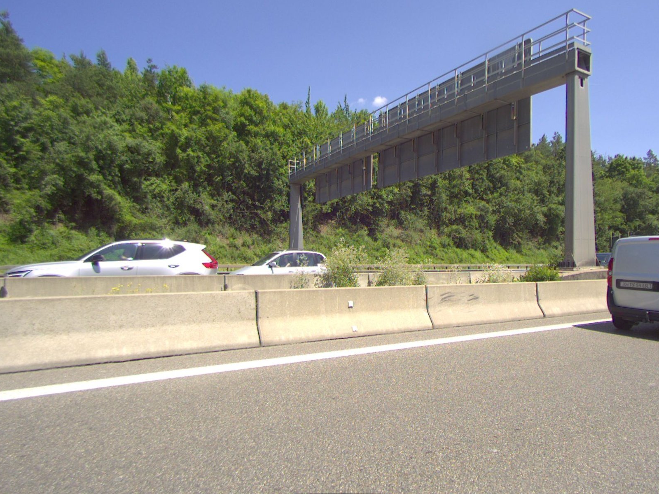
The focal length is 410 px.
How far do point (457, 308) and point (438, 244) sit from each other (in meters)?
37.0

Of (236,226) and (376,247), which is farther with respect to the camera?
(376,247)

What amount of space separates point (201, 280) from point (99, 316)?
8.99 ft

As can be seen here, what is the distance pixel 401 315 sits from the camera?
7660 millimetres

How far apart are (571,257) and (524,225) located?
50.8 metres

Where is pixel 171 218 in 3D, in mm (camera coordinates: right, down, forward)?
(-12485, -2159, 32513)

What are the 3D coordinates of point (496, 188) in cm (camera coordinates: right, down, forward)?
(2074, -692, 4971)

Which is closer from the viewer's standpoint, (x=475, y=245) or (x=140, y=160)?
(x=140, y=160)

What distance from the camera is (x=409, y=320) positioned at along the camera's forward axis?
7729 mm

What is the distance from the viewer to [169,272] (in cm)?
942

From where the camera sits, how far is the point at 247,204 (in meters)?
37.5

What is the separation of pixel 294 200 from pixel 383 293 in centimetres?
2380

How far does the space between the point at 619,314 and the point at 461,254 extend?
35.4 m

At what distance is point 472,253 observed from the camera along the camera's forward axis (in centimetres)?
4375

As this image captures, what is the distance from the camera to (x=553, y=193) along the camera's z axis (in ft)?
185

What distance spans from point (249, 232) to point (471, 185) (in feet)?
98.0

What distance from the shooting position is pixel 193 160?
33.4m

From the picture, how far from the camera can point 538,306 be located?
9.66 meters

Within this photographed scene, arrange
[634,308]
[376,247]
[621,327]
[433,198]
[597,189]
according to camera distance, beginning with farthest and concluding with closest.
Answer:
[597,189] > [433,198] > [376,247] > [621,327] > [634,308]

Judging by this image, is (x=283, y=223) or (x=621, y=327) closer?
(x=621, y=327)

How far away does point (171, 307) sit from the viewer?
5828mm

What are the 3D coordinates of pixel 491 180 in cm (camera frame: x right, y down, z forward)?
(2123, -830, 5251)

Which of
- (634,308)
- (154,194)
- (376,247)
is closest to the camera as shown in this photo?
(634,308)
